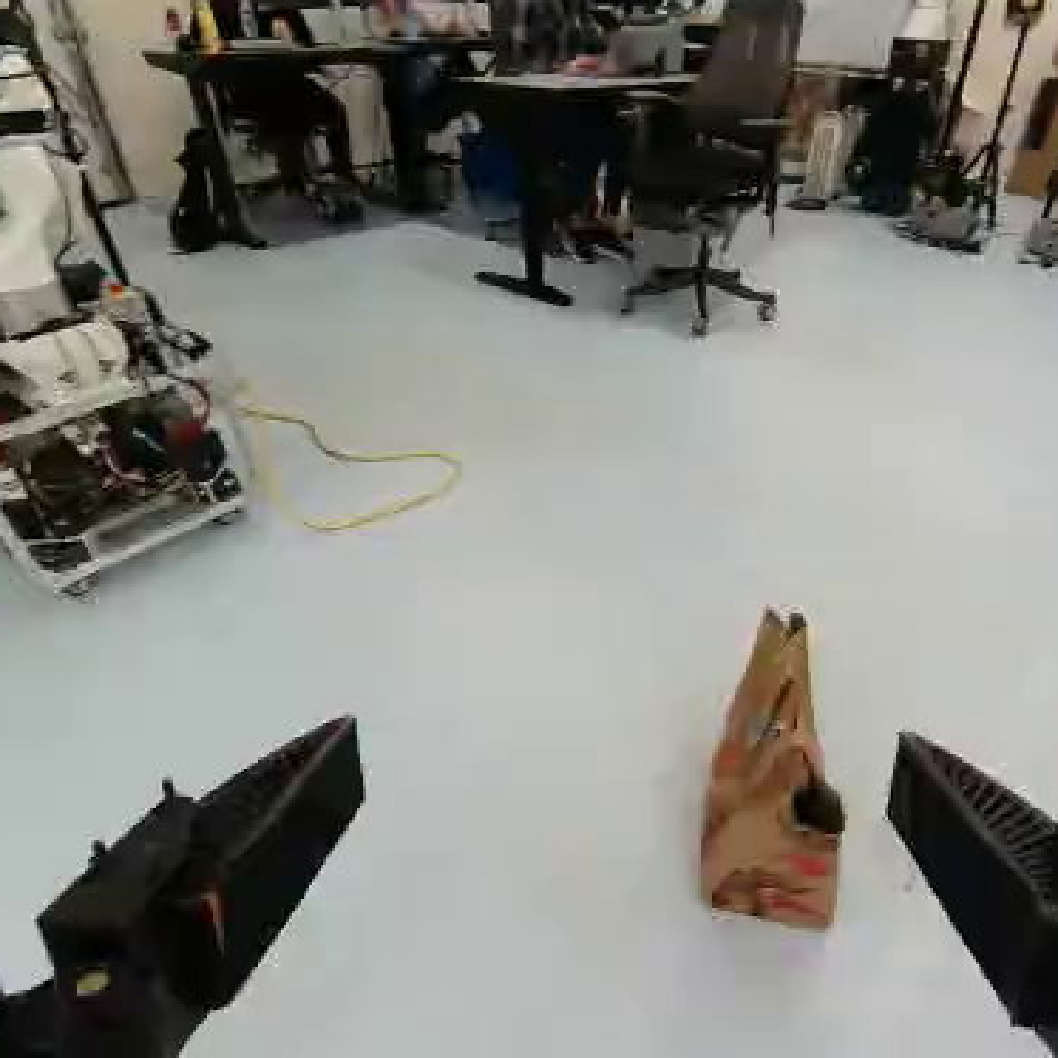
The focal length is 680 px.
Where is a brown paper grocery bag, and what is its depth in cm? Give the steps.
Pixel: (772, 806)
Edge pixels: (764, 916), (796, 614)
Size in the image = sqrt((796 - 764)**2 + (916 - 614)**2) = 304 px
Actual size ~ 41.7 cm
Depth = focal length * actual size / size in the image = 680 * 41.7 / 304 = 93.3 cm
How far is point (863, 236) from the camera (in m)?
4.019
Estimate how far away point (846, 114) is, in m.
4.703
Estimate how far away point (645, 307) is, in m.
2.941
